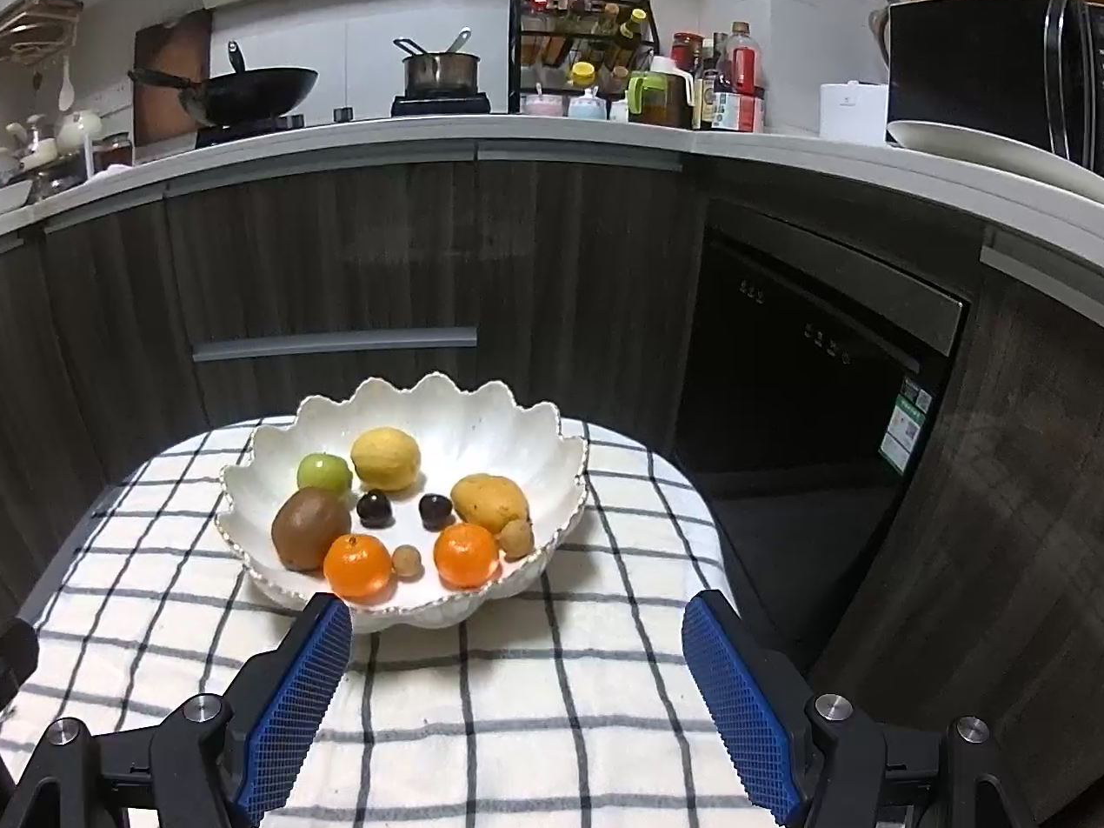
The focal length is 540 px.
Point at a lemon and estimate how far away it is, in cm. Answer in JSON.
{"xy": [384, 457], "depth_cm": 43.4}
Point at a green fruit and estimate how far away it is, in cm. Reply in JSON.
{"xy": [322, 469], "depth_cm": 41.9}
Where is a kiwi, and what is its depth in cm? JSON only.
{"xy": [312, 516], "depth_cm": 36.5}
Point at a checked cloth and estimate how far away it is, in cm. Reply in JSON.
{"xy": [519, 798], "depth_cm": 24.8}
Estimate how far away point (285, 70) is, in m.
0.819
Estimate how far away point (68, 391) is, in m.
0.920
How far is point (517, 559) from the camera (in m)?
0.381
